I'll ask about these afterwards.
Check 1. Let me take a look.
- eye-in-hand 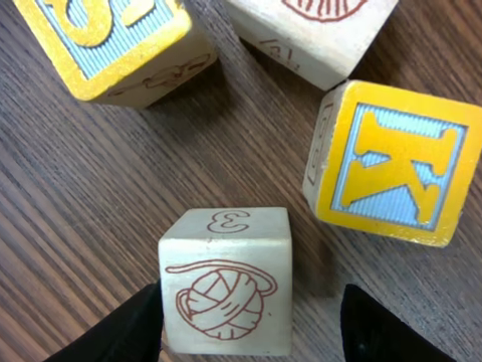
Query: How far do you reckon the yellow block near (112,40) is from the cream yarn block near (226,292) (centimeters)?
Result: 6.0 centimetres
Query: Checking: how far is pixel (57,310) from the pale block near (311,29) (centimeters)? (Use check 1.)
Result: 11.8 centimetres
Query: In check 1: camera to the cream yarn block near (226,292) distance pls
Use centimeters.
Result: 7.7 centimetres
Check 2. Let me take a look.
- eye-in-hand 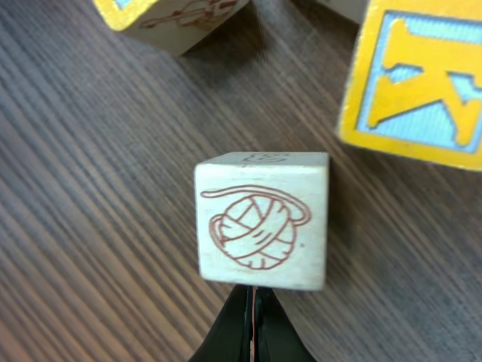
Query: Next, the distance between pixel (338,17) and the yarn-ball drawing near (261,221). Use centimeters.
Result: 6.0 centimetres
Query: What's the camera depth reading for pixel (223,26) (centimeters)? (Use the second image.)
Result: 9.7 centimetres
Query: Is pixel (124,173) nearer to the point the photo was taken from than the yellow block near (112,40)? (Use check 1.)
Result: No
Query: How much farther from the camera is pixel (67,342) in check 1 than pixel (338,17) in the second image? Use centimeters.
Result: 2.9 centimetres
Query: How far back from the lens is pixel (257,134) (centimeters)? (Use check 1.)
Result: 9.7 centimetres
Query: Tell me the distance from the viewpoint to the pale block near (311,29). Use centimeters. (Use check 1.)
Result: 6.2 centimetres
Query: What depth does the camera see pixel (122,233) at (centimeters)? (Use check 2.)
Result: 12.0 centimetres
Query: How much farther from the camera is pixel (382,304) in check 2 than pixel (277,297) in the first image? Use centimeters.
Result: 2.4 centimetres
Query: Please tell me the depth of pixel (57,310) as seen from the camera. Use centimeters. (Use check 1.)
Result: 11.4 centimetres
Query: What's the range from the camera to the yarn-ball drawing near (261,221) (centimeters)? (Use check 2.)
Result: 7.3 centimetres
